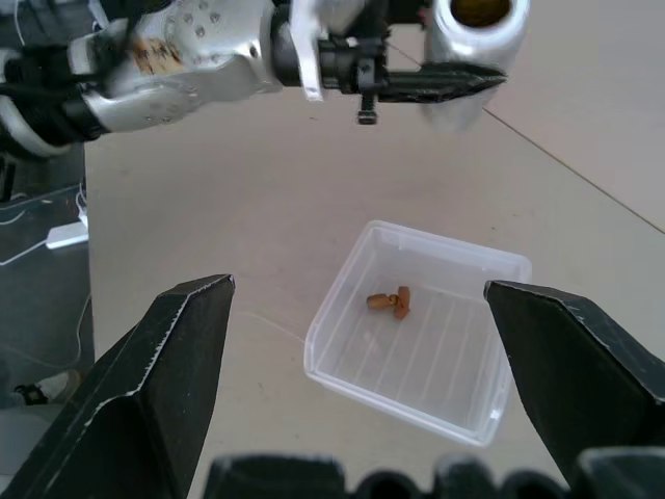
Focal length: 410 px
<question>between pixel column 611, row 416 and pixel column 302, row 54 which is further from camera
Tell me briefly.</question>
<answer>The farther one is pixel column 302, row 54.</answer>
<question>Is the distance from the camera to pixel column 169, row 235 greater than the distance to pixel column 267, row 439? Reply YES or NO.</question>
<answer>YES.</answer>
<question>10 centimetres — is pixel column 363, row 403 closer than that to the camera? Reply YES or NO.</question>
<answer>NO.</answer>
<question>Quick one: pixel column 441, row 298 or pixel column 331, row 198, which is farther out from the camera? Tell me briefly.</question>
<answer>The farther one is pixel column 331, row 198.</answer>
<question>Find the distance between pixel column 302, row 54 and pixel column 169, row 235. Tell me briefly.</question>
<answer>About 19.3 centimetres, straight-line.</answer>
